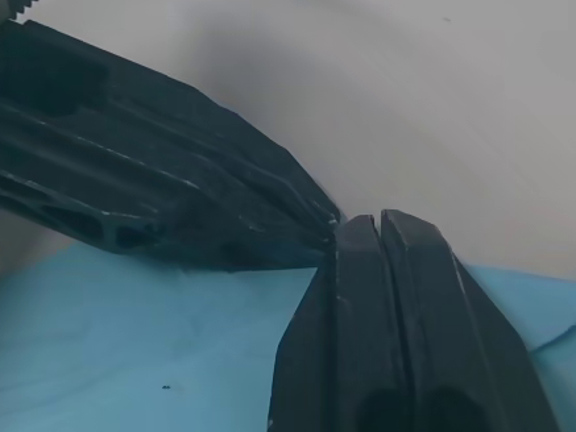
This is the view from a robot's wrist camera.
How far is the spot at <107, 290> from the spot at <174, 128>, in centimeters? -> approximately 4.0 centimeters
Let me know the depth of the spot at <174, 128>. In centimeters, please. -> approximately 8.8 centimeters
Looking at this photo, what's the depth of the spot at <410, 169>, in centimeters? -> approximately 10.9 centimeters
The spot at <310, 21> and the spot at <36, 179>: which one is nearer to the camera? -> the spot at <36, 179>
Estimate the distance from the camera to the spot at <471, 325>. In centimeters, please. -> approximately 6.4 centimeters
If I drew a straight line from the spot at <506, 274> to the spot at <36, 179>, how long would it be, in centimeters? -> approximately 8.1 centimeters
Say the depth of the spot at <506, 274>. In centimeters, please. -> approximately 9.2 centimeters
